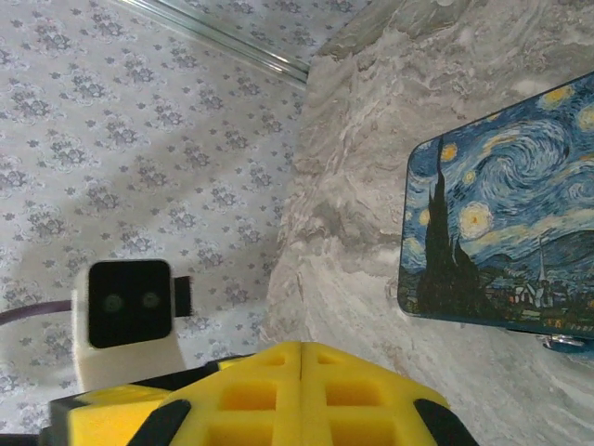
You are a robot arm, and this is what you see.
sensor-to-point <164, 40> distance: 65.5 cm.
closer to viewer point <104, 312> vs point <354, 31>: Point <104, 312>.
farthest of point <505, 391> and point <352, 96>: Point <352, 96>.
